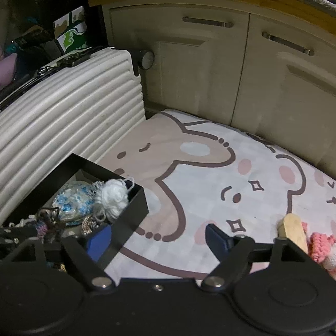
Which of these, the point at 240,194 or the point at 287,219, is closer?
the point at 287,219

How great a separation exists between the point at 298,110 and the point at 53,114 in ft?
1.563

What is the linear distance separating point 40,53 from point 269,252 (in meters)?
0.725

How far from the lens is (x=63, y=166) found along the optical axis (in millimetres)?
328

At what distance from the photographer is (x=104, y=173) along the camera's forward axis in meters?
0.314

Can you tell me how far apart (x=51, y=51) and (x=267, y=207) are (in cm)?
68.0

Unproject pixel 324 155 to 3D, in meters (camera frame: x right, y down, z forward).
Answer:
(0.386, -0.037, 0.357)

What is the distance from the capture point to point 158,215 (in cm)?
31.5

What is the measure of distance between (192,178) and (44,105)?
29.3 centimetres

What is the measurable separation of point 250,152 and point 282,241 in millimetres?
362

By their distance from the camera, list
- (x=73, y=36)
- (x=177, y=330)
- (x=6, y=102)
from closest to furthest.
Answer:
(x=177, y=330), (x=6, y=102), (x=73, y=36)

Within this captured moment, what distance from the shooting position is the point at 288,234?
263mm

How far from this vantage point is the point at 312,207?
0.318 meters

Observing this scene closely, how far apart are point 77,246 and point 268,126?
459 millimetres

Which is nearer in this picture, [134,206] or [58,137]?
[134,206]

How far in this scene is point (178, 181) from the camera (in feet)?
1.187

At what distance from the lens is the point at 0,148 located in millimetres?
200

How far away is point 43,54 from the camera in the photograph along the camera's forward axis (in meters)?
0.445

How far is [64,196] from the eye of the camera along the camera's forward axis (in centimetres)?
30.3

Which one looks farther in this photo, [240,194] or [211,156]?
[211,156]

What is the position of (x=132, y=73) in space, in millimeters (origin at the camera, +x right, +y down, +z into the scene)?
(-77, -214, 394)

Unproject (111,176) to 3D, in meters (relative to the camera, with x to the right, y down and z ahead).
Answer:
(-0.093, 0.014, 0.306)

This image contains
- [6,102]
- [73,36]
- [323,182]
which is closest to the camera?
[6,102]
